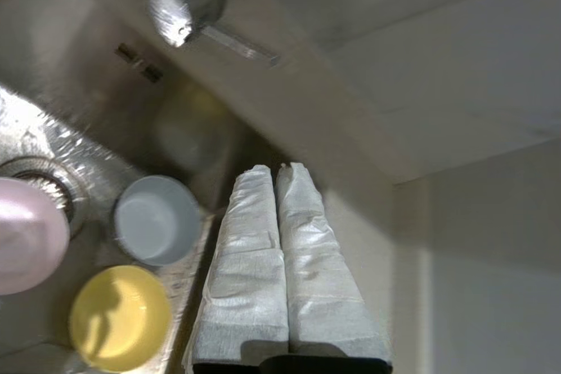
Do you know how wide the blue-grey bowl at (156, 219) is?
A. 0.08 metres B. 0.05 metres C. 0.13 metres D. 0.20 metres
C

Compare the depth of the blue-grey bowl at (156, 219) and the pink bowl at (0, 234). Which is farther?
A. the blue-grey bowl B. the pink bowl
A

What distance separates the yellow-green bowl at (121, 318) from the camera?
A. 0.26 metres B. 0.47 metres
B

